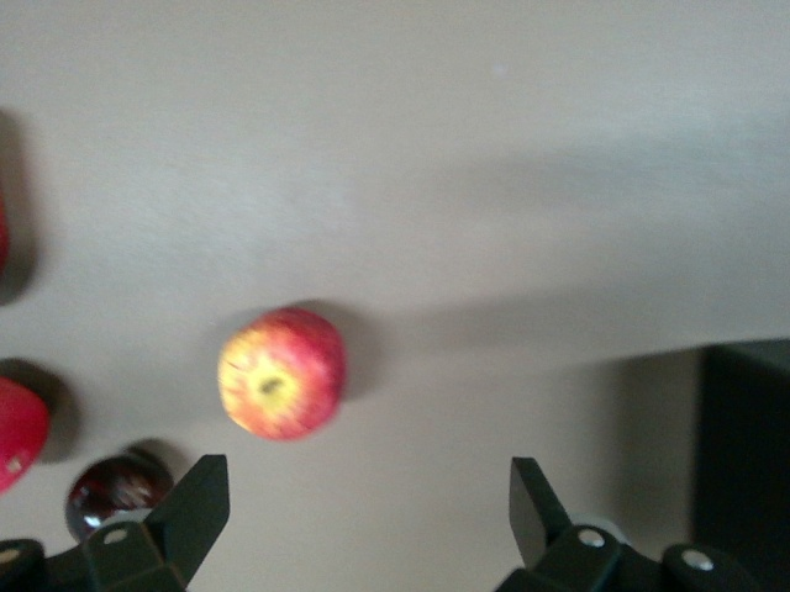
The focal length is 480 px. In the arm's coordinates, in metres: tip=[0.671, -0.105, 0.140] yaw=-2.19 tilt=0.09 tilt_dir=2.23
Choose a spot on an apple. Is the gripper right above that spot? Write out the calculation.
Apple: at (280, 375)
Going straight down, the gripper lands at: (388, 359)
Offset right in the image ≈ -0.053 m
Offset up in the image ≈ 0.010 m, after correcting for the viewing angle (in raw pixels, the point is below the landing spot)
Image right, in the arm's axes = (cos(yaw), sin(yaw)) = (cos(-2.19), sin(-2.19)) = (-0.580, -0.814)
Image up, in the arm's axes = (-sin(yaw), cos(yaw)) = (0.814, -0.580)
Move = offset right × image right + offset up × image up = -0.053 × (-0.580, -0.814) + 0.010 × (0.814, -0.580) = (0.039, 0.037) m
Goal = tip + move = (0.671, -0.105) + (0.039, 0.037) = (0.710, -0.068) m
Length of the move = √(0.039² + 0.037²) = 0.054 m
Lined up (within 0.02 m)? 0.054 ≥ 0.02, so no
